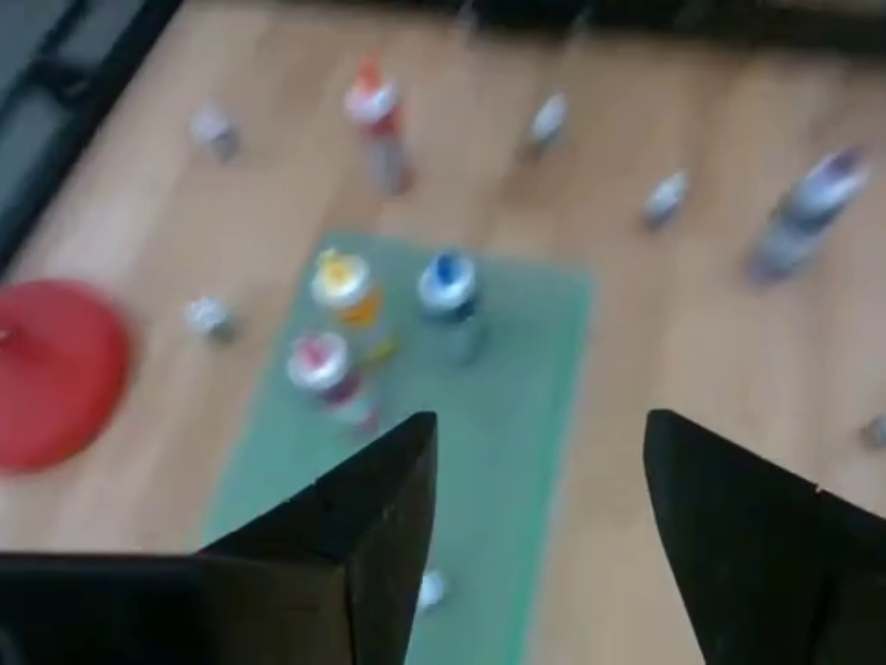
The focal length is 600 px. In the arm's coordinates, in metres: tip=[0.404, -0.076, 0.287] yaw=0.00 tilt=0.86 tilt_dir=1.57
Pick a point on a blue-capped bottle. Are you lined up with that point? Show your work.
Blue-capped bottle: at (449, 283)
Spot straight below the gripper: (492, 603)
Offset right in the picture ≈ -0.025 m
Offset up in the picture ≈ 0.159 m
Picture right, in the arm's axes = (cos(yaw), sin(yaw)) = (cos(0.00), sin(0.00)) = (1.000, 0.000)
Picture up, in the arm's axes = (-sin(yaw), cos(yaw)) = (0.000, 1.000)
Move = offset right × picture right + offset up × picture up = -0.025 × (1.000, 0.000) + 0.159 × (0.000, 1.000) = (-0.025, 0.159) m
Target = tip + move = (0.404, -0.076) + (-0.025, 0.159) = (0.379, 0.083) m
Length of the move = √((-0.025)² + 0.159²) = 0.161 m
Lined up (within 0.02 m)? 0.161 ≥ 0.02, so no
